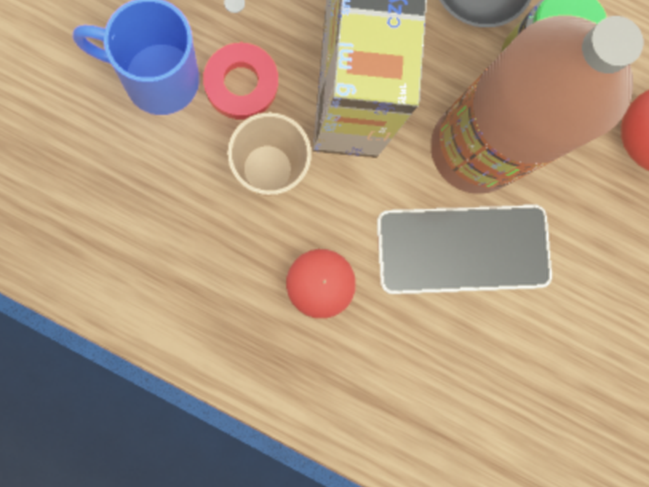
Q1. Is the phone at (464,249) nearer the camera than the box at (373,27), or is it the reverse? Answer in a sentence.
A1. The closer one is the box.

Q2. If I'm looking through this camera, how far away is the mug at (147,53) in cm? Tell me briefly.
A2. 79 cm from the camera.

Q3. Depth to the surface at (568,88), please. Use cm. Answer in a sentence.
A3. The camera is 54 cm from the surface at (568,88).

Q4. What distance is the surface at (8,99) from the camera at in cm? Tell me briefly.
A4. 78 cm, roughly.

